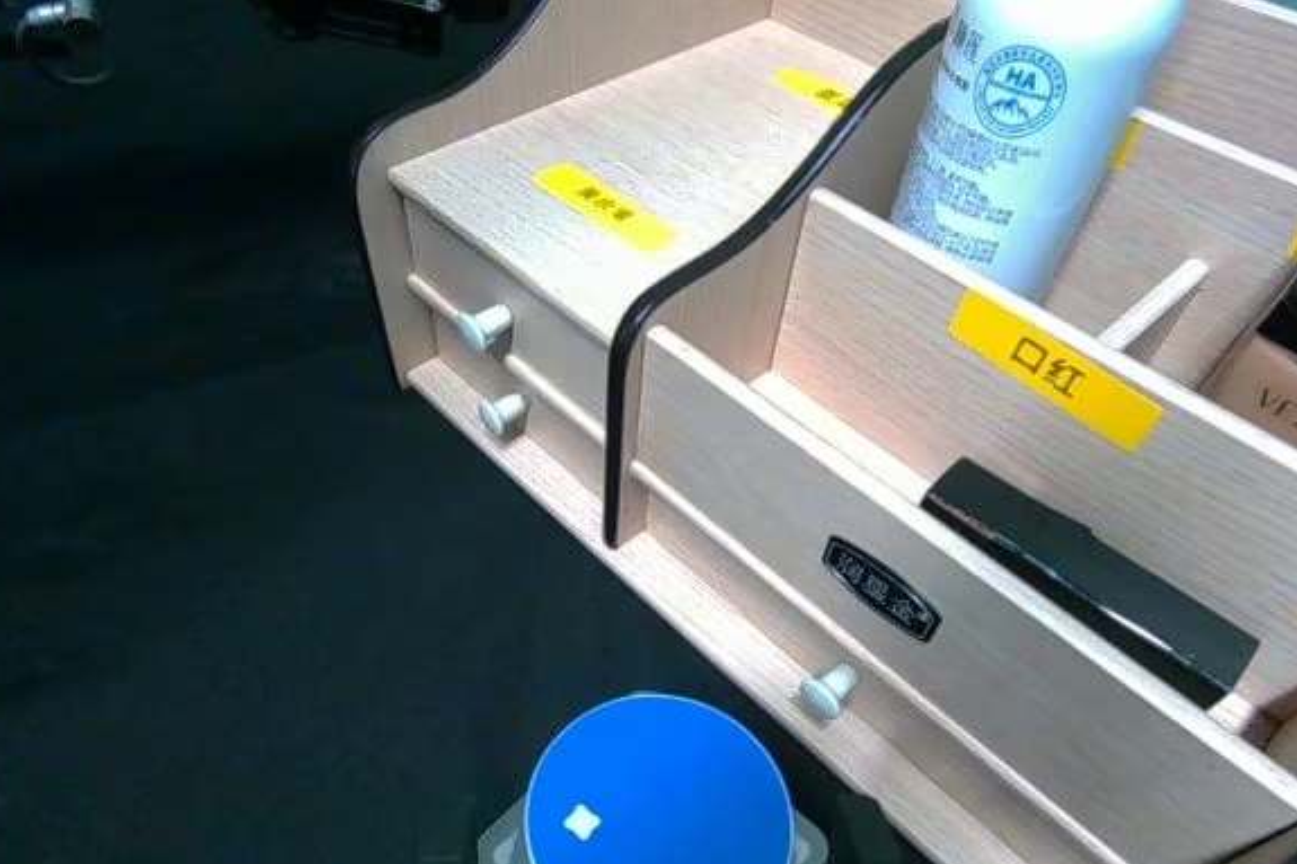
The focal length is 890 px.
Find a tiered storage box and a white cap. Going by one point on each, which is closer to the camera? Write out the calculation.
Tiered storage box: pixel (643, 382), depth ~ 22.2 cm
White cap: pixel (1038, 113), depth ~ 18.5 cm
Comparison: 18.5 < 22.2
Closer: white cap
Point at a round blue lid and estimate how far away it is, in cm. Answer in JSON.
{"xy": [655, 831], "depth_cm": 17.8}
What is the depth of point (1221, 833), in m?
0.158
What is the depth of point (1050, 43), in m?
0.175
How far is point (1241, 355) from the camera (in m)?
0.196
